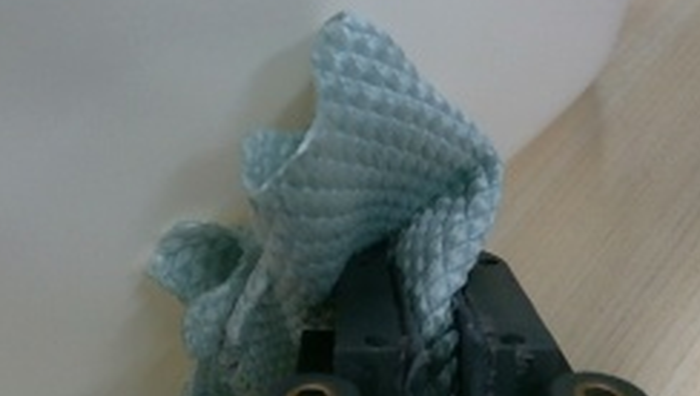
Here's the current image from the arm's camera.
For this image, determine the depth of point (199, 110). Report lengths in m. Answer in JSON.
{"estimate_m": 0.085}
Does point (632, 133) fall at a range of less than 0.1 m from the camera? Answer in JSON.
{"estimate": false}
